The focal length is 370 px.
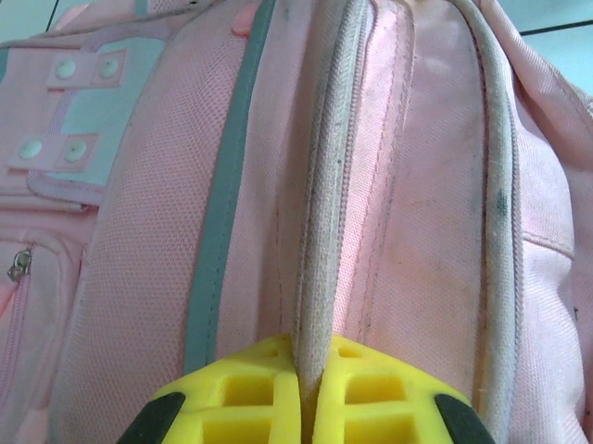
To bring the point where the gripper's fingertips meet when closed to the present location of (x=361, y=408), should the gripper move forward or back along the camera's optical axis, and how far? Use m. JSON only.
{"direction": "back", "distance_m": 0.033}

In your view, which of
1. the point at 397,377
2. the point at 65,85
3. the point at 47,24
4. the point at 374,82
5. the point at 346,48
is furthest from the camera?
the point at 47,24

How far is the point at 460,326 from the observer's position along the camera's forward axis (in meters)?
0.11

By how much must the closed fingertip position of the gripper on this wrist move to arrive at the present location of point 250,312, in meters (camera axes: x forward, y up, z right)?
(0.028, 0.005, -0.016)

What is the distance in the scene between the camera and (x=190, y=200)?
0.14 m

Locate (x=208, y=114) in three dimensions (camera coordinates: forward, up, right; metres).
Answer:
(0.150, 0.045, -0.035)

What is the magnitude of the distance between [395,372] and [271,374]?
2.5 centimetres

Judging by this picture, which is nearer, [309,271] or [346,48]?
[309,271]

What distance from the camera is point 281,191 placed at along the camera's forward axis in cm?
12.3

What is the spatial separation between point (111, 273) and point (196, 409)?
4.02 inches

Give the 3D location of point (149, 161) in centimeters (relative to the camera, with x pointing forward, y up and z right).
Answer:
(15.5, 2.7, -6.1)

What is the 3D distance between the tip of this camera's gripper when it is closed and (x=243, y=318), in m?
0.03

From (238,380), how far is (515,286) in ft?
0.28

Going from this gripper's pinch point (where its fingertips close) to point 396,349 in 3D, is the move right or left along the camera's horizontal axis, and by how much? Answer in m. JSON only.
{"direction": "right", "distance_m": 0.029}

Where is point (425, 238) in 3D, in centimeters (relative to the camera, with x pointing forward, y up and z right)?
(12.0, -0.5, 4.3)

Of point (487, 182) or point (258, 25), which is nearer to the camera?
point (487, 182)

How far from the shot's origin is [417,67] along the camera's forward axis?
0.461ft

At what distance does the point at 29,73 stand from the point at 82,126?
7.5 centimetres

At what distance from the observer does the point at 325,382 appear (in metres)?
0.07

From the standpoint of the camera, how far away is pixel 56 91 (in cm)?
24.0

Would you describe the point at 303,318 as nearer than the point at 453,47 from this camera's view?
Yes

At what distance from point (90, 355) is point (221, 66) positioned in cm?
12.9

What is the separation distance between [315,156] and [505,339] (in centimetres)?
7.5

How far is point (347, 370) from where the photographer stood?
73 millimetres

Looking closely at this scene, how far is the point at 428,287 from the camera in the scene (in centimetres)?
11.5

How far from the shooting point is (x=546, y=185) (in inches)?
5.49

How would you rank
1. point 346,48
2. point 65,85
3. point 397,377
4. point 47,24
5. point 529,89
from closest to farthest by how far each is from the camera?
point 397,377 → point 346,48 → point 529,89 → point 65,85 → point 47,24
